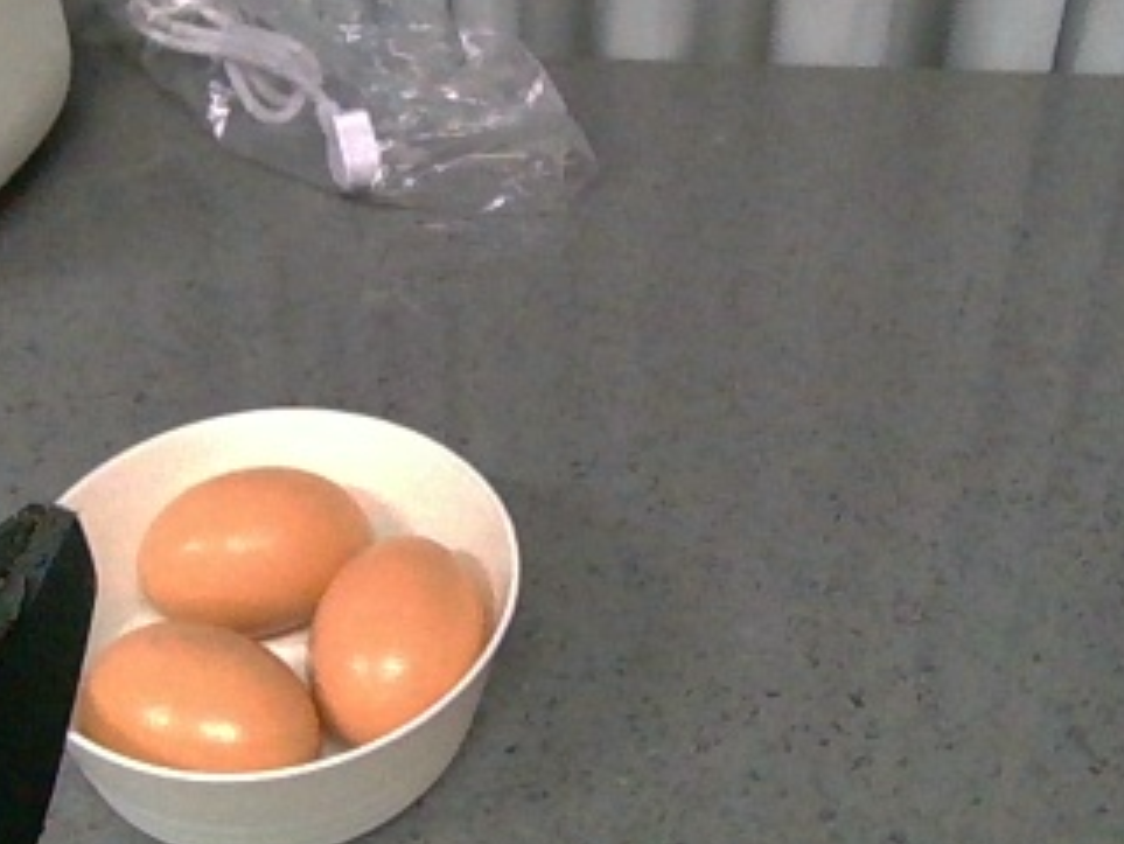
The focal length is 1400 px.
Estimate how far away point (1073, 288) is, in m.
0.52
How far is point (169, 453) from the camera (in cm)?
36.6
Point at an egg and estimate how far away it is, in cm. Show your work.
Location: (400, 625)
Opposite edges: (319, 705), (465, 558)
Size in the image = √((465 - 319)² + (705 - 558)²) = 207 px
True size ≈ 4.8 cm
Depth = focal length · true size / size in the image = 1400 · 4.8 / 207 = 32.5 cm
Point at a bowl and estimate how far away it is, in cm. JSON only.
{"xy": [411, 481], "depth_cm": 36.8}
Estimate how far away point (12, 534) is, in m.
0.09
